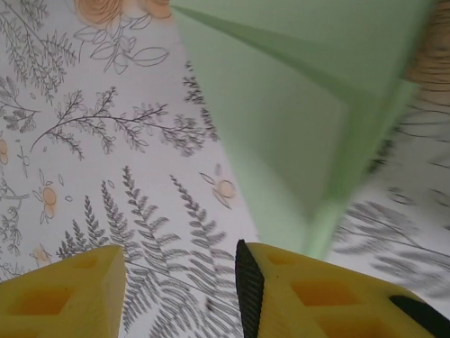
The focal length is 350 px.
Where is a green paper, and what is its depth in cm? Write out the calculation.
Pixel: (304, 4)
Endpoints: (178, 22), (411, 89)
Span in the image = sqrt((411 - 178)^2 + (89 - 22)^2) = 242 px
Real span: about 8.9 cm
Depth = focal length * real span / span in the image = 350 * 8.9 / 242 = 12.9 cm
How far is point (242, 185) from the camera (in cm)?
14.1
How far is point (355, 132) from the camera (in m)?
0.12
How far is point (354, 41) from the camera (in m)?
0.11
